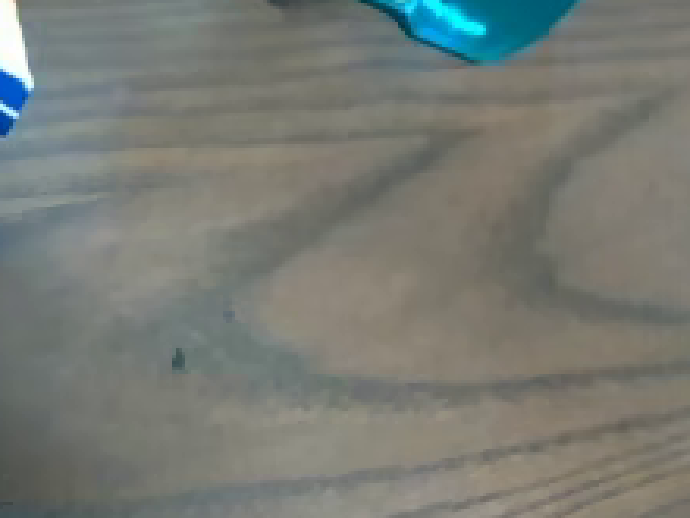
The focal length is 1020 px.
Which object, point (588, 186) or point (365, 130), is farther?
point (588, 186)

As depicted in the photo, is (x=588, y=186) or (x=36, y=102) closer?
(x=36, y=102)

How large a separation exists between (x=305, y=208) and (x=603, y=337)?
9.2cm

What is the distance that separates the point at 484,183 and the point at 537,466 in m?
0.079

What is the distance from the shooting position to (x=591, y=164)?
12.56 inches

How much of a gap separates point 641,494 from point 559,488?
0.025 m

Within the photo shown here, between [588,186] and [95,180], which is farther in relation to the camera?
[588,186]

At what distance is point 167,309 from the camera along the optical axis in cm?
24.0

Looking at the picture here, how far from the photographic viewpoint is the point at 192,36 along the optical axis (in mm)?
272

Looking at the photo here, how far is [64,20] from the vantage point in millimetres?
255

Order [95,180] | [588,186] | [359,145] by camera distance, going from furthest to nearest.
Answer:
1. [588,186]
2. [359,145]
3. [95,180]

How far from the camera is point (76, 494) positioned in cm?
21.4

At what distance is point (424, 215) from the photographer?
284 mm

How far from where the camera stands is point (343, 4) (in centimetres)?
30.0

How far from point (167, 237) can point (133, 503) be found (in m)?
0.065

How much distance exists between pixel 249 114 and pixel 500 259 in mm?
79

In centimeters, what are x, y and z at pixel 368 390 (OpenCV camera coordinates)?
(0.5, 3.2, 25.6)

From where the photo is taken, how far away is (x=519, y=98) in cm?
31.6

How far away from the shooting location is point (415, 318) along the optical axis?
0.271 meters

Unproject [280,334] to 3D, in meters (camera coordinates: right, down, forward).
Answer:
(-0.017, 0.018, 0.251)

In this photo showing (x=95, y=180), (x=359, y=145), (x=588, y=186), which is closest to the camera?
(x=95, y=180)

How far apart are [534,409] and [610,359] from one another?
0.031 metres

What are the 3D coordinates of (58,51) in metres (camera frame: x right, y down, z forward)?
(-0.073, -0.053, 0.251)
